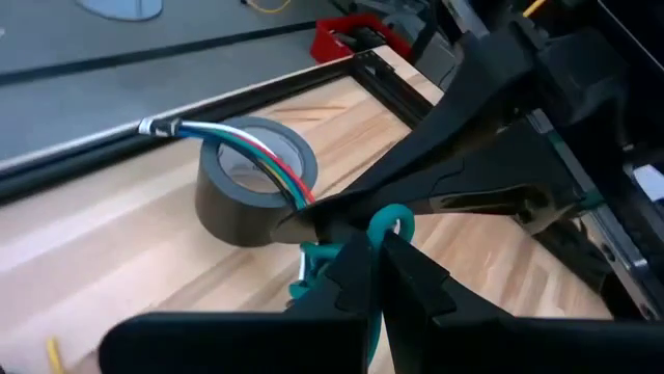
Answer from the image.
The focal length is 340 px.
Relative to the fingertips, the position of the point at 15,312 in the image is lower.
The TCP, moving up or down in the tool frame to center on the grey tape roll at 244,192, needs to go 1.6 inches down.
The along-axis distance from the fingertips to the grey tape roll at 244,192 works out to 6.3 inches.
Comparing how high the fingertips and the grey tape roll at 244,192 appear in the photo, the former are lower.
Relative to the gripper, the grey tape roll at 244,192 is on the left.
